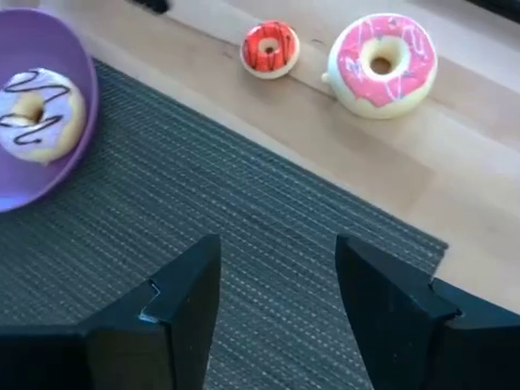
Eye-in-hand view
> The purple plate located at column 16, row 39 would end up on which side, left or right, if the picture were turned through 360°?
Left.
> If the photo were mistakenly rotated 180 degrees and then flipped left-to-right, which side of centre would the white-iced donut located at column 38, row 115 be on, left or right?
Left.
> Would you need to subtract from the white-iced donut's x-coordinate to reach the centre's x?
No.
